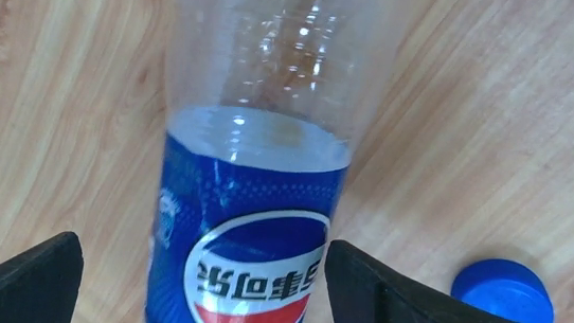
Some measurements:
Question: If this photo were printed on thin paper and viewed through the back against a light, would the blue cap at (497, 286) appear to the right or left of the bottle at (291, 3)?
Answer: left

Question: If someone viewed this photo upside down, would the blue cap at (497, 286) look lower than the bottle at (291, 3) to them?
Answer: no

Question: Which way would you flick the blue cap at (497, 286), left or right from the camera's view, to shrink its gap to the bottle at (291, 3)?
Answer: left

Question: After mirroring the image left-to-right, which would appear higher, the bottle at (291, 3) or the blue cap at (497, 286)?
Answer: the bottle

